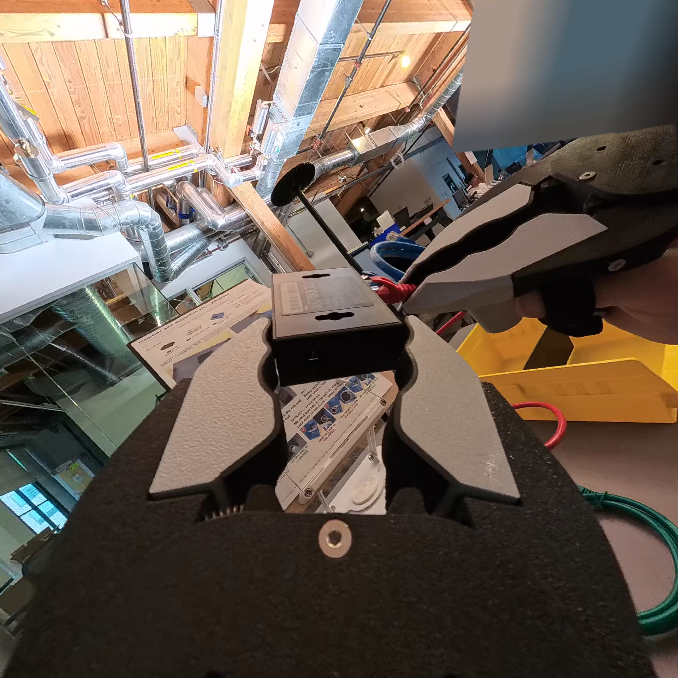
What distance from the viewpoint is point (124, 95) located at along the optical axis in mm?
2393

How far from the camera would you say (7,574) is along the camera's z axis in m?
3.773

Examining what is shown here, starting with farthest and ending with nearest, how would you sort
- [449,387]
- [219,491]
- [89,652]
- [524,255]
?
[524,255] > [449,387] > [219,491] > [89,652]

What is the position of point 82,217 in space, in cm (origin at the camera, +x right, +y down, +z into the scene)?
(-198.1, -93.8, 220.0)

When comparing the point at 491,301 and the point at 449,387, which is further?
the point at 491,301

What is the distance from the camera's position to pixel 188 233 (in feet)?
10.927

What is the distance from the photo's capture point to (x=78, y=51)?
196.1 cm

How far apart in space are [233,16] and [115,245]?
75.90 inches

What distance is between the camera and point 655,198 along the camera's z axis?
0.116m

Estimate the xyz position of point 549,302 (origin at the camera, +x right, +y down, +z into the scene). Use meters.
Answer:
(0.106, -0.018, 0.143)

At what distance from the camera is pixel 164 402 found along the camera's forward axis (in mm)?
80

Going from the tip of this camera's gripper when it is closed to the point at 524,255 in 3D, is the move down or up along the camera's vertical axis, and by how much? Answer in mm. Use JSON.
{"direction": "up", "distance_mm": 31}

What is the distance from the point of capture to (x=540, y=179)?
15.8cm

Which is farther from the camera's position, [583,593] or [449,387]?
[449,387]

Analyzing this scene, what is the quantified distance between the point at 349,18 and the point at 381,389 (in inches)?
114.76

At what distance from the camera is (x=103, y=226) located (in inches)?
90.19

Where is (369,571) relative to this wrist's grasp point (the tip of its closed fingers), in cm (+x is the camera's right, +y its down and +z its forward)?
(0.6, 4.6, -9.8)

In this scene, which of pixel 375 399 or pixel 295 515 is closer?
pixel 295 515

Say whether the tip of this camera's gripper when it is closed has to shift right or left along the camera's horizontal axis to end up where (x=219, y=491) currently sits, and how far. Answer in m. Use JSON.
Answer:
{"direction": "left", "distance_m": 0.025}

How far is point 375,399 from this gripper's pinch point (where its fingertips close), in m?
0.395

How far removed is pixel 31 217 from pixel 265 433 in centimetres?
298.7

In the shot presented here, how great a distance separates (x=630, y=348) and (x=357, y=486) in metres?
0.519

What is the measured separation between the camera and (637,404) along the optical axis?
327 mm

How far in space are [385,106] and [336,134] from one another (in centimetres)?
94.7

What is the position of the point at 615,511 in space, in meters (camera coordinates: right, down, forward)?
(0.278, 0.174, 0.286)

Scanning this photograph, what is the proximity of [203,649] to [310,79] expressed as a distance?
10.604ft

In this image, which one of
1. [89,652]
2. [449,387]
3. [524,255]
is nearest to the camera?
[89,652]
